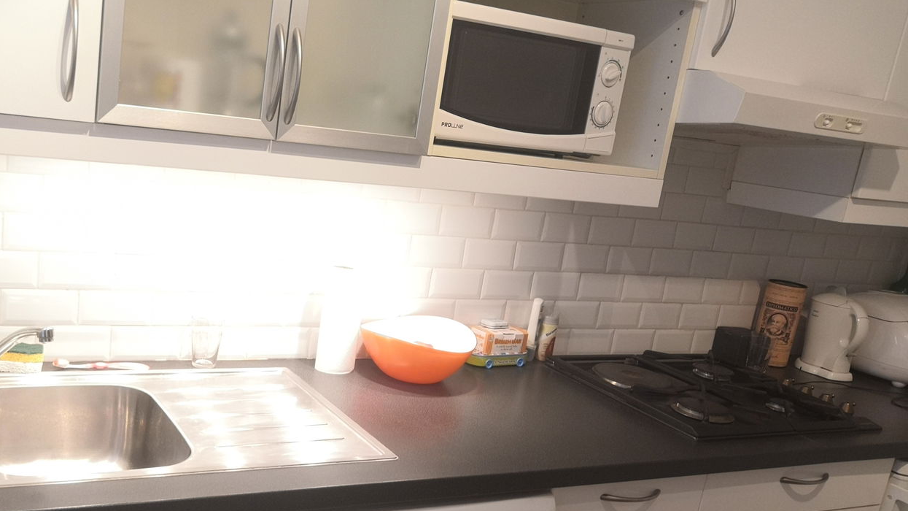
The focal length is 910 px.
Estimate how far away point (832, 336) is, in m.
2.462
